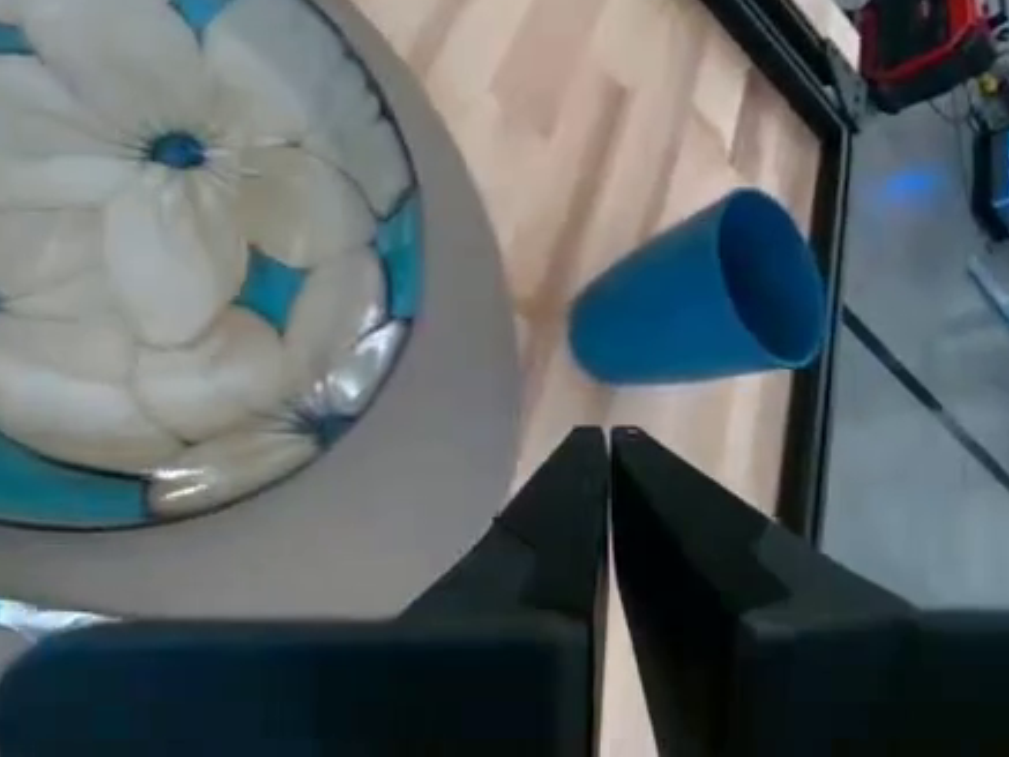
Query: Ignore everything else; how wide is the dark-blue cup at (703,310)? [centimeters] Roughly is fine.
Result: Approximately 7cm.
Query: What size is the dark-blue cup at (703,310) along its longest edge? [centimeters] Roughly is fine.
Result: Approximately 11cm.
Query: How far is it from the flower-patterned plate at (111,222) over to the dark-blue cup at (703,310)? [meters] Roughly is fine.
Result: Approximately 0.22m.
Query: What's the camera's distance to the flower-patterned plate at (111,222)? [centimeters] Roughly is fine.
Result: Approximately 24cm.
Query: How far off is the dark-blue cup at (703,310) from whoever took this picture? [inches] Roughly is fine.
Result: Approximately 12in.
